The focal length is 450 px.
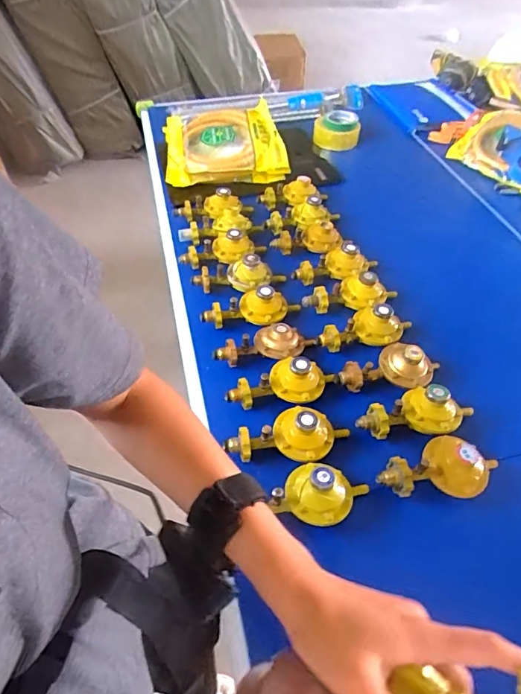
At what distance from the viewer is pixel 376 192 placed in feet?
3.985

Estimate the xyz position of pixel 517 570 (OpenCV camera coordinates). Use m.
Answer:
(0.313, 0.272, 0.550)

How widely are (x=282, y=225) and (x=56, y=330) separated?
0.793m

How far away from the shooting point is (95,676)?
0.328 meters

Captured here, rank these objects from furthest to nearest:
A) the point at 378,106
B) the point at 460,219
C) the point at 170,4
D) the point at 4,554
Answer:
the point at 170,4 > the point at 378,106 > the point at 460,219 > the point at 4,554

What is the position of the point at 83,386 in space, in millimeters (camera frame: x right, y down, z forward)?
(-99, 22, 253)

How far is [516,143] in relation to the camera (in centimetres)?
105.3

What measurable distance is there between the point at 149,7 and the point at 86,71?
0.605m

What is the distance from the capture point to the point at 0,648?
22.4 cm

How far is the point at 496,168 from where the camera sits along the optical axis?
1092 millimetres

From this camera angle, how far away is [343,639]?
0.250 metres

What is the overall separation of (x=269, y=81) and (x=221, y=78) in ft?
0.946

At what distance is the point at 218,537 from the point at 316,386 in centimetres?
40.1

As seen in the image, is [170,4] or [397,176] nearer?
[397,176]

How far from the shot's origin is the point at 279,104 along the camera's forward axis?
1329mm

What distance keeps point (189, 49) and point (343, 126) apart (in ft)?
5.086

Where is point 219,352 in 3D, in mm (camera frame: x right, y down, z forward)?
(-66, 9, 728)

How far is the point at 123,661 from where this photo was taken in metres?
0.351

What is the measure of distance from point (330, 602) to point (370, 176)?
3.889 ft

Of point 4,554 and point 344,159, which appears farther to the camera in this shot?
point 344,159

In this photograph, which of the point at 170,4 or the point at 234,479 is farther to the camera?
the point at 170,4

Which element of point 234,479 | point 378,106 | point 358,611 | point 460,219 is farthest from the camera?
point 378,106

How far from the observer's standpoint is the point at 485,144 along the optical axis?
1.097m
